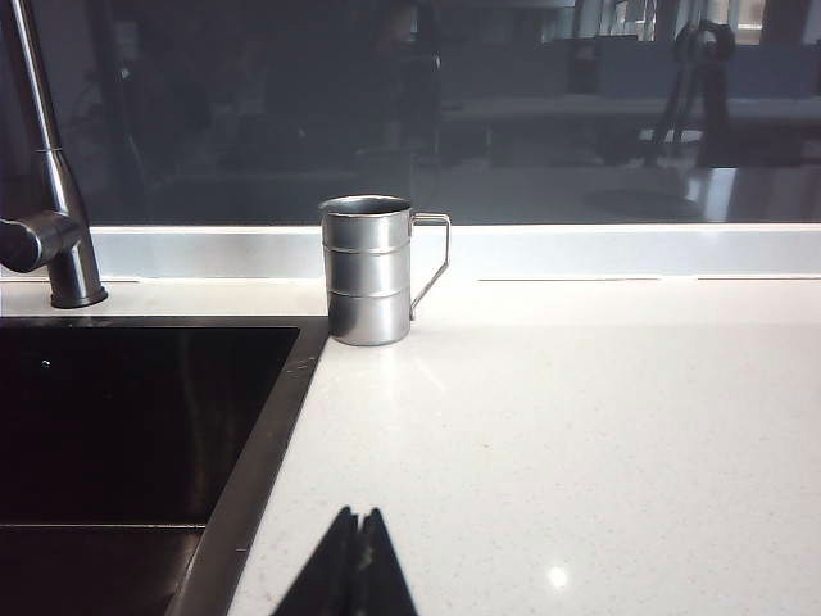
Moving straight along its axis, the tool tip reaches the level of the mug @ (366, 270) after 0.32 metres.
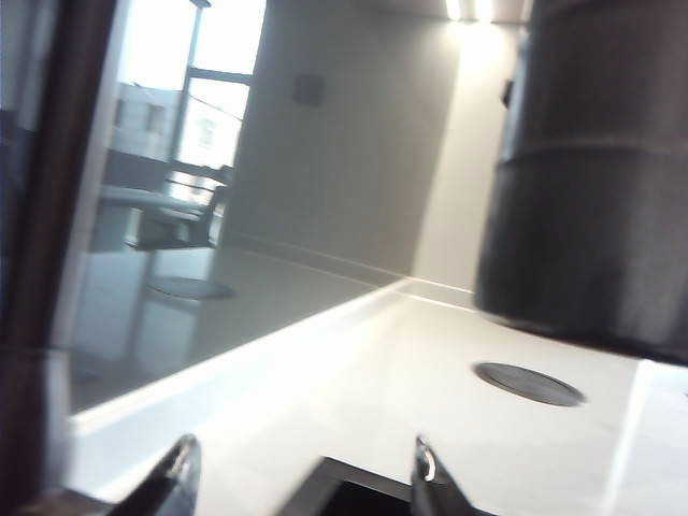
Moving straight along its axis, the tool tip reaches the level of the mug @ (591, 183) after 0.05 metres.
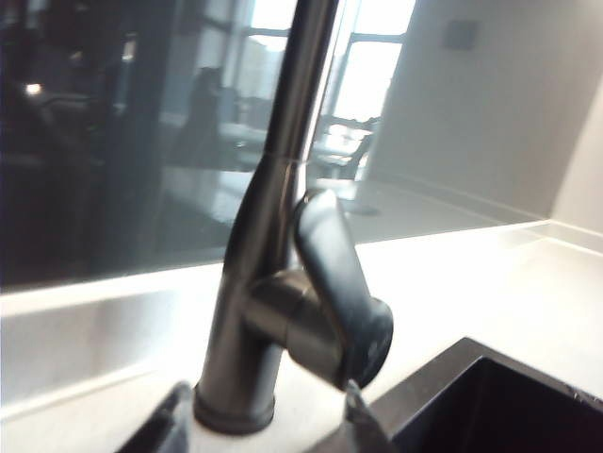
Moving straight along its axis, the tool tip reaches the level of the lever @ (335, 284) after 0.06 metres.
